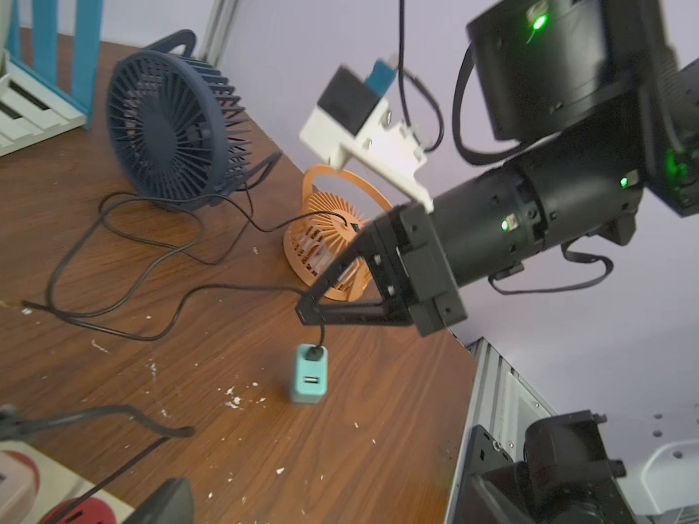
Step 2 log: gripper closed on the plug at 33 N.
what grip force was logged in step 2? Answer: 33 N
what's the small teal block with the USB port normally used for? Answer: It's normally used to power or charge devices over USB.
From this vantage point, how far off is point <547, 375>? [inches] Tell me briefly. Answer: The depth is 24.5 in.
Distance of point <602, 200> relative to the dark blue desk fan @ <165, 125>? [inches] Tell me briefly. Answer: roughly 13.5 in
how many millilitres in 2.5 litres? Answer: 2500 ml
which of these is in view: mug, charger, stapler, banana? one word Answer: Charger
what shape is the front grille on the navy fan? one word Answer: Round
